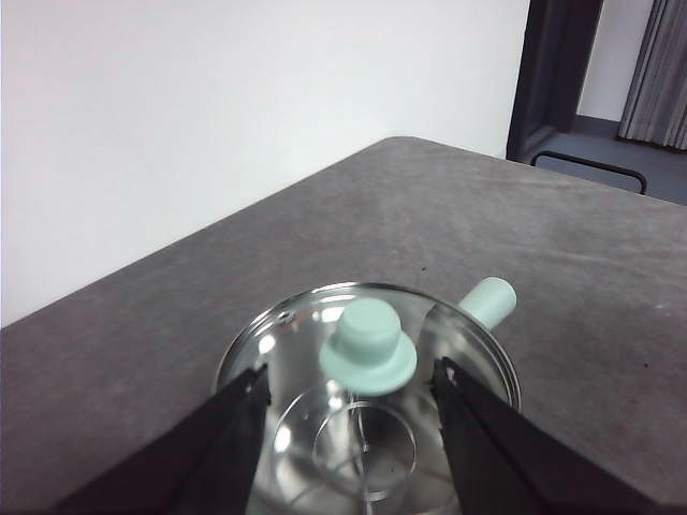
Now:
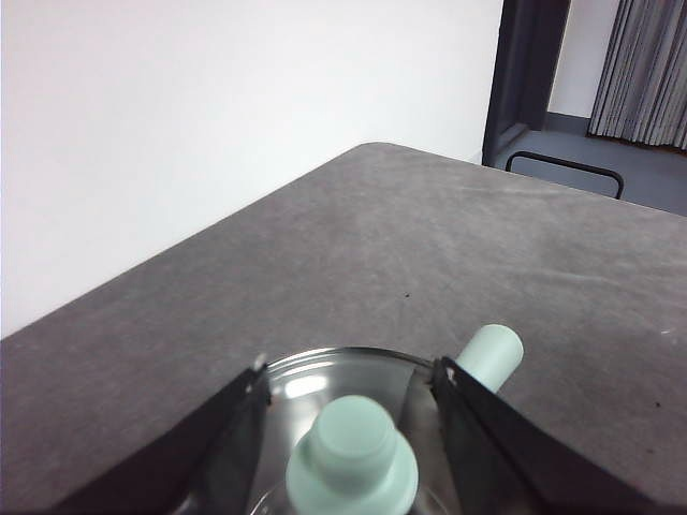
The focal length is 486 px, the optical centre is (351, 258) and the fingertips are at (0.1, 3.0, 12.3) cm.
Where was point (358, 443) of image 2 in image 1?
[374, 324]
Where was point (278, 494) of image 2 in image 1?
[312, 397]
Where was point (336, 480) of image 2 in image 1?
[356, 353]
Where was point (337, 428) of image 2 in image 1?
[358, 315]
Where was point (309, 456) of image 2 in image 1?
[336, 341]
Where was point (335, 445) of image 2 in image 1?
[356, 325]
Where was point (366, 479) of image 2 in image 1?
[378, 351]
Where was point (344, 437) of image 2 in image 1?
[363, 320]
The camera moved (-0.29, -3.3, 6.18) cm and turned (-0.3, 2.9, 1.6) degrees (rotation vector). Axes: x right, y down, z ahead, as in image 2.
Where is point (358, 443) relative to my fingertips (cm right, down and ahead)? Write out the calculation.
Match in image 1: (374, 324)
Lens distortion: small
With the camera's turn undone = (374, 324) rotated by (0.3, -2.9, -1.6) degrees = (351, 321)
Disparity in y = 321 − 443 = -122 px
Pixels from centre = 321 − 258 = 63 px
Depth = (focal length × move down − pixels from centre × move ahead) / disparity = (486 × (-3.3) − 63 × 6.18) / (-122) = (-1603.8 − 389.34) / (-122) = -1993.14 / (-122) = 16.3 cm
Right of the camera = (x − centre x) × depth / focal length = (358 − 351) × 16.3 / 486 = 0.2 cm
Down from the camera = (y − centre y) × depth / focal length = (443 − 258) × 16.3 / 486 = 6.2 cm
Offset = (right, down, depth) − fingertips = (0.2, 6.2, 16.3) − (0.1, 3.0, 12.3) = (0.1, 3.2, 4.0) cm
Would the fingertips close on that exact spot? no
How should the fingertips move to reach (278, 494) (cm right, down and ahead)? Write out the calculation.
Match in image 1: (312, 397)
Lens distortion: small
With the camera's turn undone = (312, 397) rotated by (0.3, -2.9, -1.6) degrees = (291, 396)
Disparity in y = 396 − 494 = -98 px
Pixels from centre = 396 − 258 = 138 px
Depth = (focal length × move down − pixels from centre × move ahead) / disparity = (486 × (-3.3) − 138 × 6.18) / (-98) = (-1603.8 − 852.84) / (-98) = -2456.64 / (-98) = 25.1 cm
Right of the camera = (x − centre x) × depth / focal length = (278 − 351) × 25.1 / 486 = -3.8 cm
Down from the camera = (y − centre y) × depth / focal length = (494 − 258) × 25.1 / 486 = 12.2 cm
Offset = (right, down, depth) − fingertips = (-3.8, 12.2, 25.1) − (0.1, 3.0, 12.3) = (-3.9, 9.2, 12.8) cm
Would the fingertips close on that exact spot? no
